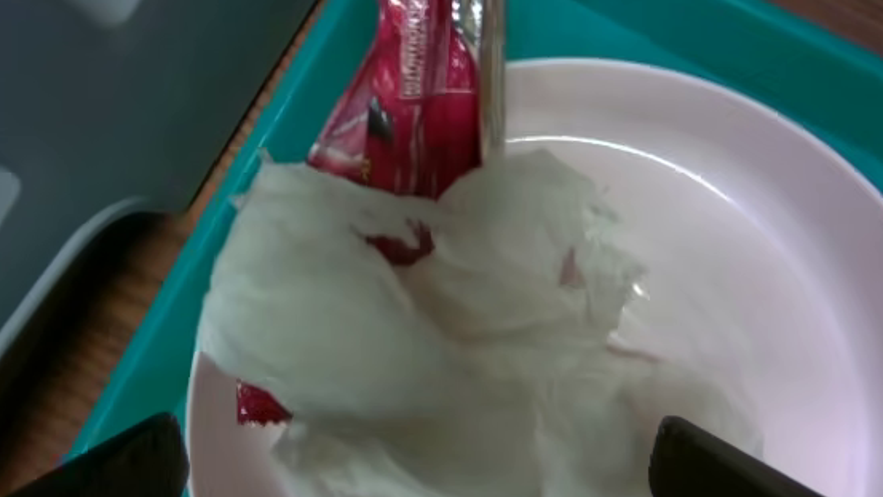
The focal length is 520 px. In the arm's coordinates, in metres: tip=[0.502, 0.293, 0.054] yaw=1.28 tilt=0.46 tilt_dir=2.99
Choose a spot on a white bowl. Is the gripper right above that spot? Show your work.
White bowl: at (783, 290)
Where the gripper would land: (416, 434)
Offset right in the image ≈ 0.090 m
Offset up in the image ≈ 0.027 m
Image right, in the arm's axes = (cos(yaw), sin(yaw)) = (cos(1.28), sin(1.28)) = (0.287, 0.958)
Image up, in the arm's axes = (-sin(yaw), cos(yaw)) = (-0.958, 0.287)
Move = offset right × image right + offset up × image up = 0.090 × (0.287, 0.958) + 0.027 × (-0.958, 0.287) = (0.000, 0.094) m
Goal = tip + move = (0.502, 0.293) + (0.000, 0.094) = (0.502, 0.387) m
Length of the move = √(0.000² + 0.094²) = 0.094 m
Lined up (within 0.02 m)? 0.094 ≥ 0.02, so no
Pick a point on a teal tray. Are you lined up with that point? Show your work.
Teal tray: at (663, 16)
Where the gripper would land: (416, 434)
Offset right in the image ≈ 0.064 m
Offset up in the image ≈ 0.101 m
Image right, in the arm's axes = (cos(yaw), sin(yaw)) = (cos(1.28), sin(1.28)) = (0.287, 0.958)
Image up, in the arm's axes = (-sin(yaw), cos(yaw)) = (-0.958, 0.287)
Move = offset right × image right + offset up × image up = 0.064 × (0.287, 0.958) + 0.101 × (-0.958, 0.287) = (-0.078, 0.090) m
Goal = tip + move = (0.502, 0.293) + (-0.078, 0.090) = (0.424, 0.383) m
Length of the move = √((-0.078)² + 0.090²) = 0.119 m
Lined up (within 0.02 m)? 0.119 ≥ 0.02, so no
